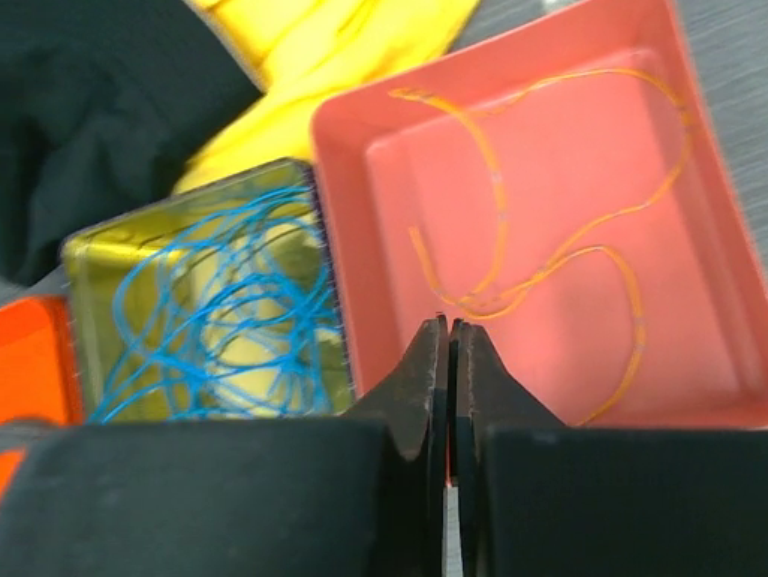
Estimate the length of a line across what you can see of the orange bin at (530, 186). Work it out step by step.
Real size: about 18.3 cm
Opposite edges: (346, 326), (734, 196)
Size in the image = sqrt((734 - 346)^2 + (326 - 196)^2) = 409 px
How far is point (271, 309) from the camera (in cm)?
35.2
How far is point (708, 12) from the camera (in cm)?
30.4
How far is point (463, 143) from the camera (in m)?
0.334
